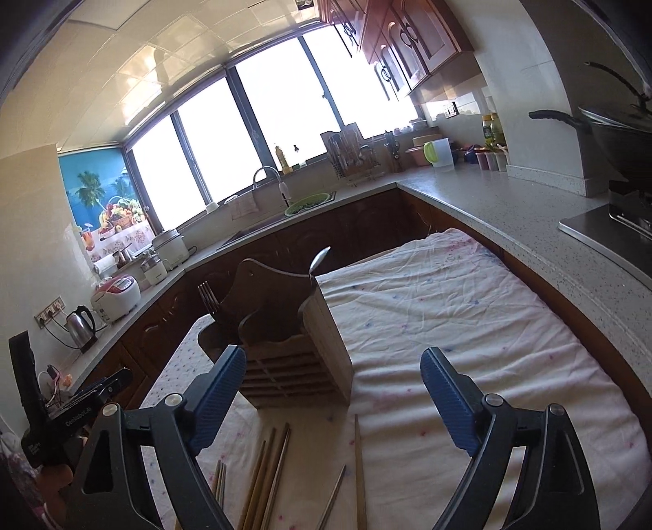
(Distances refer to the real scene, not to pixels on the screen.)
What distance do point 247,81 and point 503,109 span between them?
196.0 centimetres

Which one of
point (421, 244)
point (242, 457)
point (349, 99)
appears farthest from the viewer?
point (349, 99)

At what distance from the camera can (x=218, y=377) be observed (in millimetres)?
83

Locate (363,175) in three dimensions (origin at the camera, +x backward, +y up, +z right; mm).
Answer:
(-1560, 697, 216)

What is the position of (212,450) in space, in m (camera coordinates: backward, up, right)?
(-0.256, -0.232, -0.162)

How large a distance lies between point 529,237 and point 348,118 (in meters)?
1.820

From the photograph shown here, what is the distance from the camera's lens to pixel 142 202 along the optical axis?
1905 mm

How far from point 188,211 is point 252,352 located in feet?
7.559

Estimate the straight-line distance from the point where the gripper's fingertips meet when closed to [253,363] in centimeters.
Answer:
16.4

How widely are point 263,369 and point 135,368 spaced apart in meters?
1.125

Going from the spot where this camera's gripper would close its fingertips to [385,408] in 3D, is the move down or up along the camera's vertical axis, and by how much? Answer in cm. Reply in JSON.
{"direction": "down", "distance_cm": 10.4}

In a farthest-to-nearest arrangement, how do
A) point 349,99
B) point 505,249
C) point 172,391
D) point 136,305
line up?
point 349,99 > point 136,305 > point 172,391 > point 505,249

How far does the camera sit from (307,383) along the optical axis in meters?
0.262

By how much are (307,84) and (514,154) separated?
66.96 inches

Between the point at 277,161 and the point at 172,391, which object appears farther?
the point at 277,161

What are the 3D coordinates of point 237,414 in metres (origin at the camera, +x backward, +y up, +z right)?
(-0.309, -0.195, -0.136)

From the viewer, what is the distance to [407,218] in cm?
126.9

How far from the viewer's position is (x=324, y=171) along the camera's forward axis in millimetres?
1684

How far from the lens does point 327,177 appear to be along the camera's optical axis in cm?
169.5

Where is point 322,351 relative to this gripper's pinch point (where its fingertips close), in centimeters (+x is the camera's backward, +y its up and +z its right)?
(-11.2, -3.4, -0.9)

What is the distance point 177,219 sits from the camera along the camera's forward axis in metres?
2.066

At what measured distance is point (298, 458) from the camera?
223 mm

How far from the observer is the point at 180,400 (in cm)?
6.6

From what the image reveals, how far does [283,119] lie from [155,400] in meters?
2.008

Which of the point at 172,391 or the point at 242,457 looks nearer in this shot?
the point at 242,457

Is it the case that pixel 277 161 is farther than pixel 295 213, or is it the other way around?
pixel 277 161

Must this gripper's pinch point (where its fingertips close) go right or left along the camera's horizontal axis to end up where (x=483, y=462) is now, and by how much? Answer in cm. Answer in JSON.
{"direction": "right", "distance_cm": 3.8}
